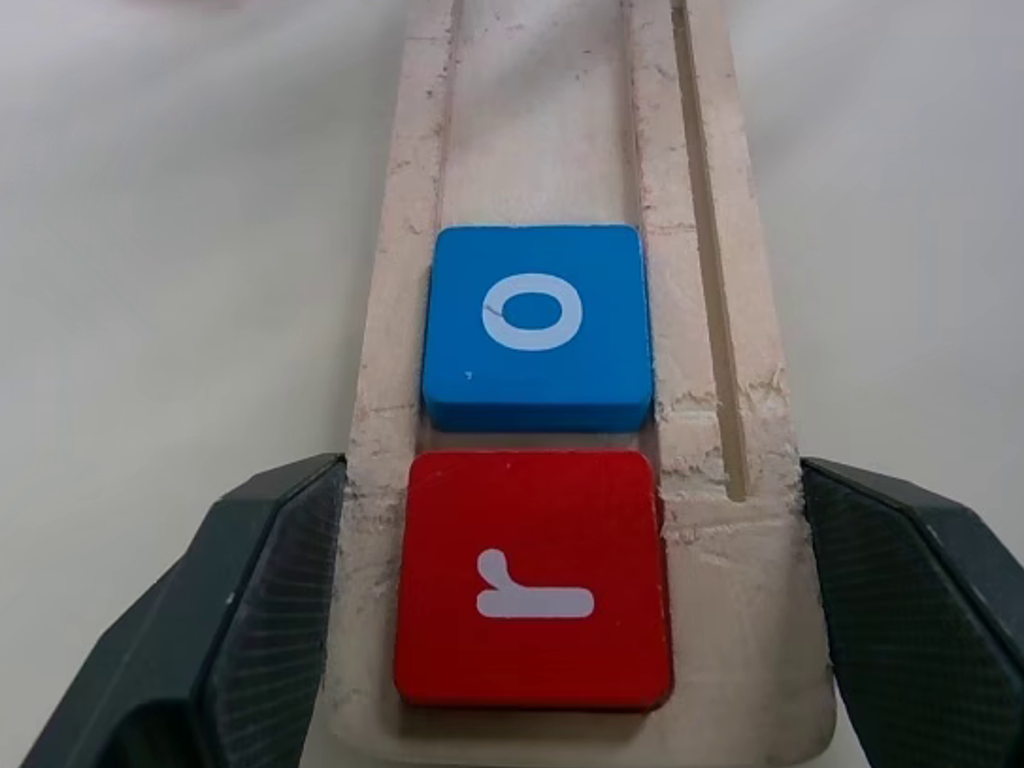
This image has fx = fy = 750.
> Would the blue block at (538,317) be narrow enough for fingers opened to 0.02 m? Answer in JSON.
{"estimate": false}
> with the blue block at (538,317) as reference, is the pale wooden tray at (562,100) up or down in the image
Answer in JSON.
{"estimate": "up"}
